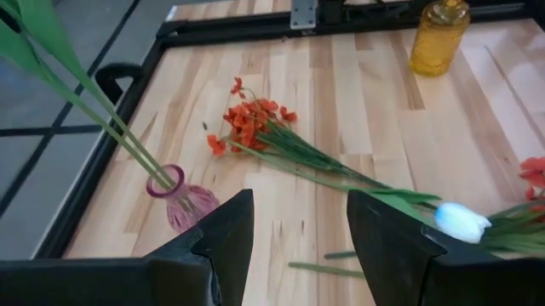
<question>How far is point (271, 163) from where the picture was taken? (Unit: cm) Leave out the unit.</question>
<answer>39.3</answer>
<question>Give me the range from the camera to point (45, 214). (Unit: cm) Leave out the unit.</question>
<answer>142.2</answer>
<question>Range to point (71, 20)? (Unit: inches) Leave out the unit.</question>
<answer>108.3</answer>
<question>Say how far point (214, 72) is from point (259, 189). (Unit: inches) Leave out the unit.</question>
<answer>11.0</answer>
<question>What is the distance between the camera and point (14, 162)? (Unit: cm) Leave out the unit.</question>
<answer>168.5</answer>
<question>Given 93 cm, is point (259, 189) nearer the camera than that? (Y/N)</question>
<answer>Y.</answer>
